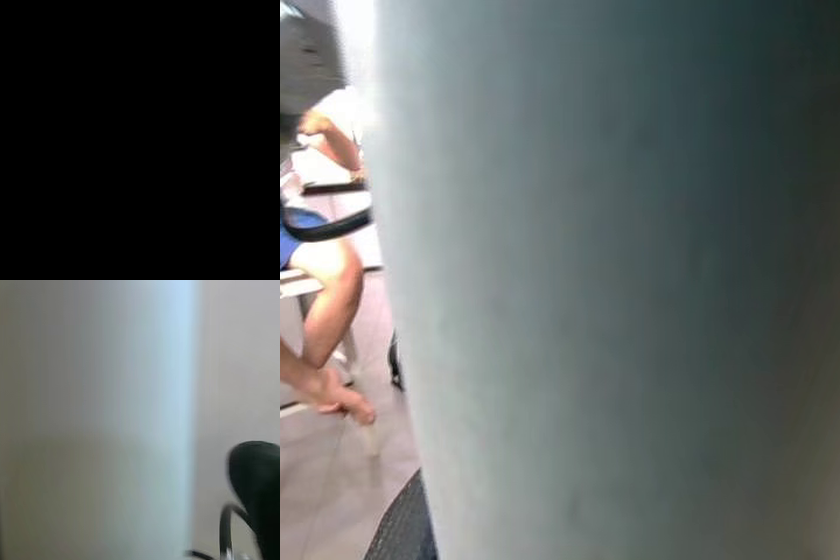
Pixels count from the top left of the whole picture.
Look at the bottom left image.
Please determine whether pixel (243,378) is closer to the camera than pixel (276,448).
No.
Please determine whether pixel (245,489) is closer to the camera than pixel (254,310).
Yes.
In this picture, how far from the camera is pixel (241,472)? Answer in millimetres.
About 95 mm.
